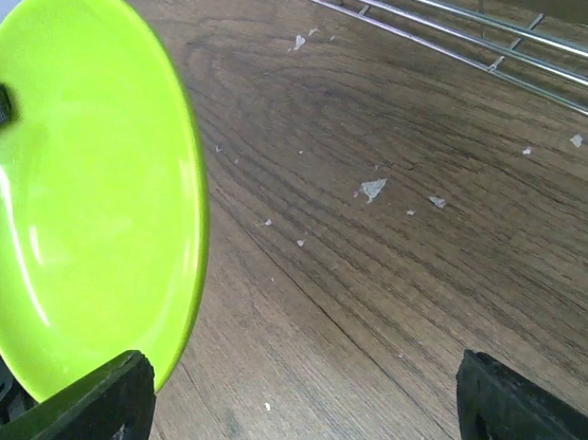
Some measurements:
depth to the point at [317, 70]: 13 inches.
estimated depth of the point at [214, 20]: 17 inches.
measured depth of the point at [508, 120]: 9 inches.
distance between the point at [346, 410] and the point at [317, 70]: 10 inches.
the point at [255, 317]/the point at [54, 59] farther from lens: The point at [255, 317].
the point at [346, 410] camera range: 9 inches.
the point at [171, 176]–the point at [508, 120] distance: 8 inches.
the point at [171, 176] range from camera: 5 inches.
